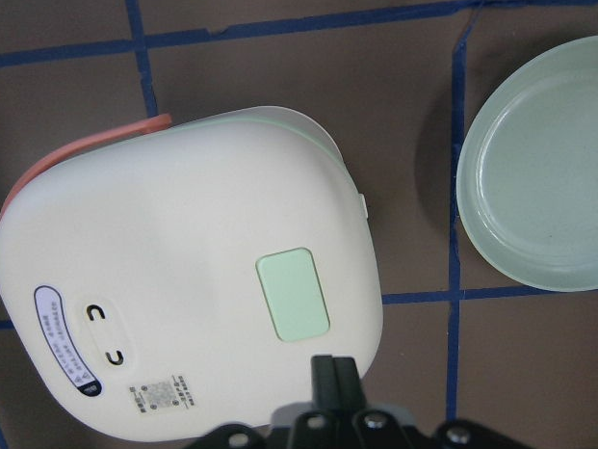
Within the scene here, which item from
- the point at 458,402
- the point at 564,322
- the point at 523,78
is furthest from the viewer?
the point at 458,402

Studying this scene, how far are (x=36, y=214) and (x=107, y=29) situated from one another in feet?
0.68

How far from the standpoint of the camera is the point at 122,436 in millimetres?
248

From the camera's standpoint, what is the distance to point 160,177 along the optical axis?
0.660 feet

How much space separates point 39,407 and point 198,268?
1.292ft

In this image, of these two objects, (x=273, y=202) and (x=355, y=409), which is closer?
(x=355, y=409)

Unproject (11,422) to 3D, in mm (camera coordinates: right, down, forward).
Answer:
(-314, 216, 486)

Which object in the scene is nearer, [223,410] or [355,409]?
[355,409]

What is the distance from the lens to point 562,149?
1.165ft

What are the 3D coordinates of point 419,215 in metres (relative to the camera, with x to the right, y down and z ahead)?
(0.104, -0.008, 0.386)

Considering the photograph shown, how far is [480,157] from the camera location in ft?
1.16

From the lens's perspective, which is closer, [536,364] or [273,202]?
[273,202]

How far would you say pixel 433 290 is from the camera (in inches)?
16.05

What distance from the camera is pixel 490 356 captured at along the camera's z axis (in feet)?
1.40

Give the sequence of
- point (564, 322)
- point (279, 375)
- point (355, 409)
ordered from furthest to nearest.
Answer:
point (564, 322), point (279, 375), point (355, 409)

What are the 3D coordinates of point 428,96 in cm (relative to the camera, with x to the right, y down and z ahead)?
(10.2, -10.1, 35.4)

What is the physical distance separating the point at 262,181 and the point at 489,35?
24.5cm

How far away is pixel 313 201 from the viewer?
0.20 metres

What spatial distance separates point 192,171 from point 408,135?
21.9cm

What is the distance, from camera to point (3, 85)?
0.36m

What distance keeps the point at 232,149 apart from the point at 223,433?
12.5 centimetres

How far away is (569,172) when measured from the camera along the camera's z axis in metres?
0.36

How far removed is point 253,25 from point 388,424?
12.29 inches
